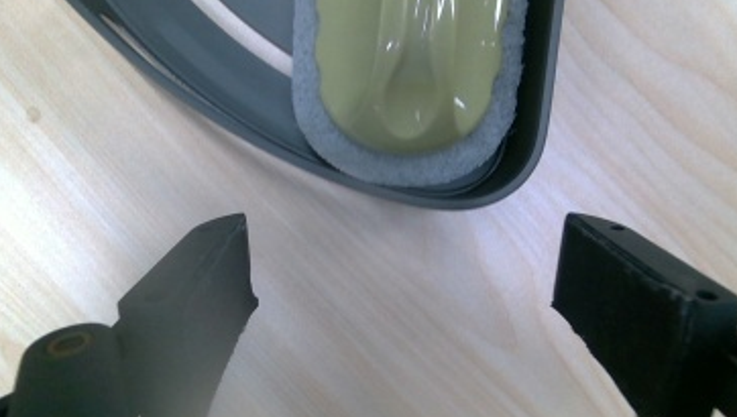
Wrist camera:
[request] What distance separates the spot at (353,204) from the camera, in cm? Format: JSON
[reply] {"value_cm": 18.3}
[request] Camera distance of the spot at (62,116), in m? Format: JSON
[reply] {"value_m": 0.180}
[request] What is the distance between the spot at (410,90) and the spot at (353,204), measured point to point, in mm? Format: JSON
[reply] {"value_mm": 61}
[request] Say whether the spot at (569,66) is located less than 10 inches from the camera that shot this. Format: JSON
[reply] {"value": true}
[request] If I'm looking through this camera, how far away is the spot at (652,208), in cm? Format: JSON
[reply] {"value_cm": 18.4}
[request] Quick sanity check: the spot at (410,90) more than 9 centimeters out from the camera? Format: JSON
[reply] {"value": true}
